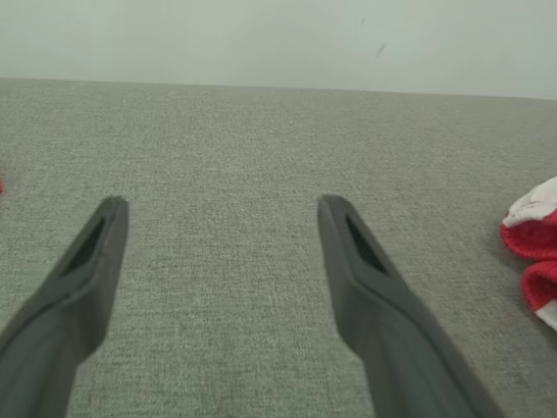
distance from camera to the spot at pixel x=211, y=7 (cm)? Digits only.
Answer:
53
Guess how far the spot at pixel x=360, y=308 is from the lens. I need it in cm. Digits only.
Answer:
8
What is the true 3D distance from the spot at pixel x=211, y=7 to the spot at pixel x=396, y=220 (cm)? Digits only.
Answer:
37
